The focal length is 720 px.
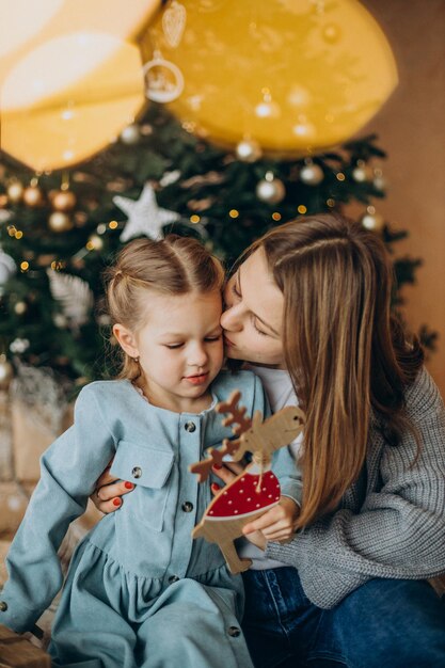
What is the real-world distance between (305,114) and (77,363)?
137cm

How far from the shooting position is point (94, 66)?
9.10 feet

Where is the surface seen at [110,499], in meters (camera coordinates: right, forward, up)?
(-0.20, 1.30, -0.30)

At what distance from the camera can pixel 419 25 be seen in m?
3.73

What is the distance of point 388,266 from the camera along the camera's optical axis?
126 cm

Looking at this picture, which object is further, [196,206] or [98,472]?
[196,206]

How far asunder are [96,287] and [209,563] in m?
1.28

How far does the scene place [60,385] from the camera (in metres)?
2.78

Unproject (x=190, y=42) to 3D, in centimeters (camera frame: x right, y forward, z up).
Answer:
(-12, 266, 108)

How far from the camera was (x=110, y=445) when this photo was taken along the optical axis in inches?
50.9

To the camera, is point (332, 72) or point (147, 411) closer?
point (147, 411)

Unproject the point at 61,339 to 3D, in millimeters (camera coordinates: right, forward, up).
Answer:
(-532, 2373, -19)

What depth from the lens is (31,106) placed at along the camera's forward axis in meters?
2.80

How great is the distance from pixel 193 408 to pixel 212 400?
0.05 metres

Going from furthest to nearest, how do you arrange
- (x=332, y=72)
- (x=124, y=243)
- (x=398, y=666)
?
(x=332, y=72) > (x=124, y=243) > (x=398, y=666)

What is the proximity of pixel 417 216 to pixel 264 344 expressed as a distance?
2.91m

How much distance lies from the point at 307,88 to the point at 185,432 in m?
2.05

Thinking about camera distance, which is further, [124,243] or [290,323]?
[124,243]

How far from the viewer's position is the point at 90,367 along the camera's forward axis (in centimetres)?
227

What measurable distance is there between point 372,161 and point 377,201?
0.69ft

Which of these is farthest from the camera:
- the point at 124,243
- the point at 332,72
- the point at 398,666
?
the point at 332,72

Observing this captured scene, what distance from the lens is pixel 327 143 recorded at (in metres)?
3.07

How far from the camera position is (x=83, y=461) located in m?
1.27
